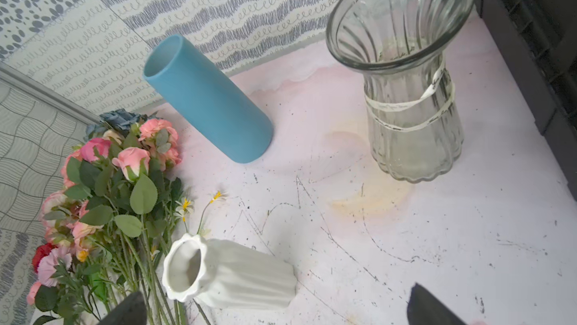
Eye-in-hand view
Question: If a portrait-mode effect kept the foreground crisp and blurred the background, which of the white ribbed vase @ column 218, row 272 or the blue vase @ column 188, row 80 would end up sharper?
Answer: the white ribbed vase

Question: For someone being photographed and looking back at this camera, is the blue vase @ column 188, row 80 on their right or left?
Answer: right

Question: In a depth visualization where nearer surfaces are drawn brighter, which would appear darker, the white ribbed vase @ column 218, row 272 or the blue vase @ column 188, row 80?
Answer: the blue vase

